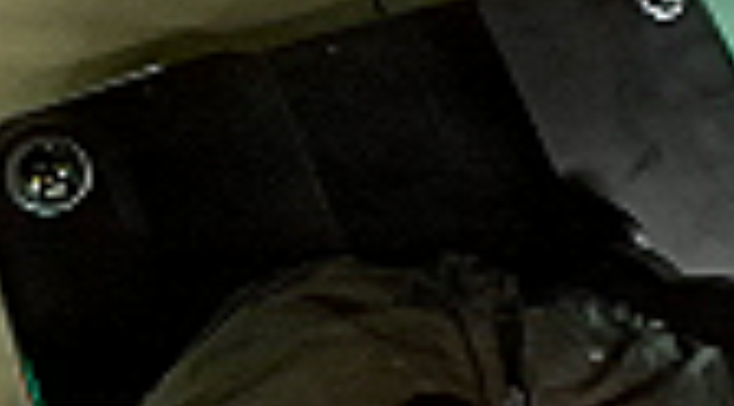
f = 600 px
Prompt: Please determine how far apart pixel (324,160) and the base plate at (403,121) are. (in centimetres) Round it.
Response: About 7cm, straight-line.

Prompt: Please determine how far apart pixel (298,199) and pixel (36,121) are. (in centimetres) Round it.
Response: About 19cm, straight-line.

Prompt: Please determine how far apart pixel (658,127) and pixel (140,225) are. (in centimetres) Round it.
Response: About 43cm, straight-line.

